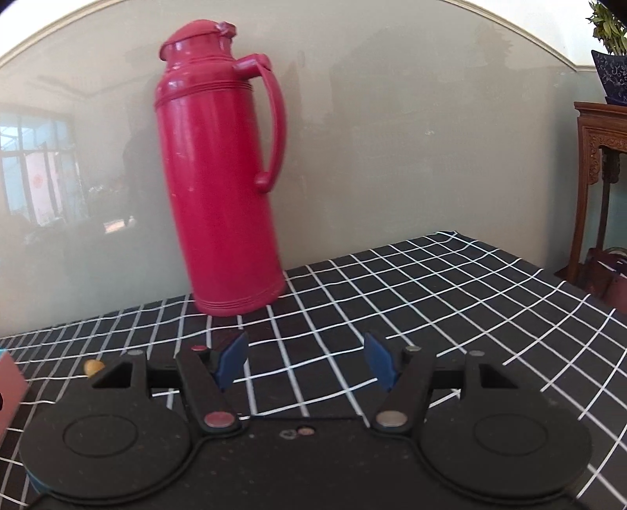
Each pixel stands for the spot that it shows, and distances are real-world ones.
Tell me how far it is between point (527, 403) and point (506, 319). Reply in plain English.

Around 268 mm, point to point.

What is the depth value of point (200, 385)? Reply in plain English.

Depth: 69 mm.

I need to know: is point (395, 181) over 900 mm from the camera? True or false?

false

What's the distance from my viewpoint to point (192, 296)? Reply in plain English.

That's 424 mm.

Which has the larger distance to the camera, point (506, 319) or point (527, 403)? Reply in plain English.

That's point (506, 319).

the depth at point (286, 256)? Reply in plain English.

Roughly 492 mm from the viewpoint.

Say the depth of point (248, 130). Reply in plain English.

312 mm or so.

